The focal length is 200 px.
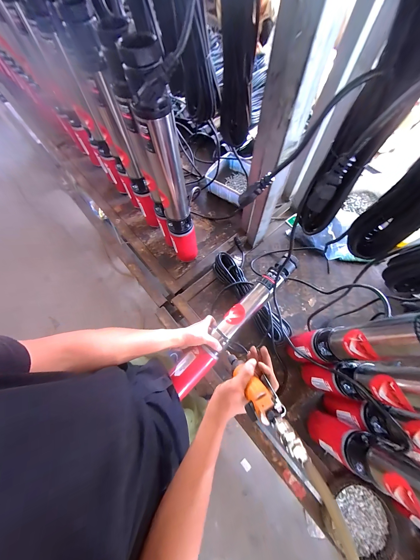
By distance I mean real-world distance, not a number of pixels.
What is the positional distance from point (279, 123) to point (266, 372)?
1.481 ft

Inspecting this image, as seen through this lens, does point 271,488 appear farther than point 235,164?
Yes

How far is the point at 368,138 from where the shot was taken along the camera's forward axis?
0.19m

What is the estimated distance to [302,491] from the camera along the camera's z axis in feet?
1.66

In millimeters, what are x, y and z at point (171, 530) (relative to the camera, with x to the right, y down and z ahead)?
(-55, 355, 286)

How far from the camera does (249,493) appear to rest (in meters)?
1.13

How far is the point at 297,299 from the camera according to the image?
68.1 centimetres

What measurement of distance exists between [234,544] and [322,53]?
5.968 feet

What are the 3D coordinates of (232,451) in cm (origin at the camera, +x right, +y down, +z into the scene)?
(13.8, 104.6, 123.1)

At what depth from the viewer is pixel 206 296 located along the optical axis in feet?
2.24

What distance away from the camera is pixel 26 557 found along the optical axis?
0.17 meters

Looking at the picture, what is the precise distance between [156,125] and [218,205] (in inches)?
22.02

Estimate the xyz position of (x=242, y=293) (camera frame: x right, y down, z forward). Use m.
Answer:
(0.104, 0.042, 0.640)

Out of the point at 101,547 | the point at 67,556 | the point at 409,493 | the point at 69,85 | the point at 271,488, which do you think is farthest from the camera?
the point at 271,488

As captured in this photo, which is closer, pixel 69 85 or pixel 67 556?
pixel 67 556

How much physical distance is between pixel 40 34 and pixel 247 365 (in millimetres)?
895

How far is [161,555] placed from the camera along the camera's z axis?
10.63 inches

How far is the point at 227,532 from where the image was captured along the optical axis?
104.6cm

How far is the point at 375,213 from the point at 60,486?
1.715 feet

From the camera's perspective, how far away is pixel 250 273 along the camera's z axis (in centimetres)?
70.7

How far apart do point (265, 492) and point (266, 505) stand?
0.05 meters

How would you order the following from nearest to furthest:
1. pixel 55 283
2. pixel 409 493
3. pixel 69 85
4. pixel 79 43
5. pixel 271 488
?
pixel 409 493, pixel 79 43, pixel 69 85, pixel 271 488, pixel 55 283

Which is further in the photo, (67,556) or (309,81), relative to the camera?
(309,81)
